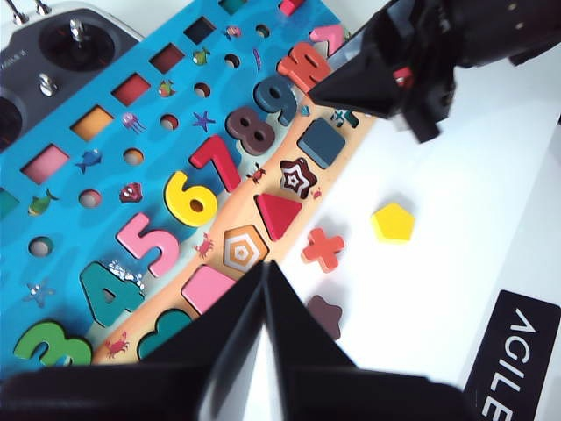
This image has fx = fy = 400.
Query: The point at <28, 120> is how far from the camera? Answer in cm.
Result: 31.0 cm
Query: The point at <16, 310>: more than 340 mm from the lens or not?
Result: no
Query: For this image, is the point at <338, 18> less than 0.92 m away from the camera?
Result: yes
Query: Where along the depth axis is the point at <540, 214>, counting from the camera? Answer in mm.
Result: 479 mm
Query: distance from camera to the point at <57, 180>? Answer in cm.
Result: 29.6 cm
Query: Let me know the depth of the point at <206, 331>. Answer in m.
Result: 0.076 m
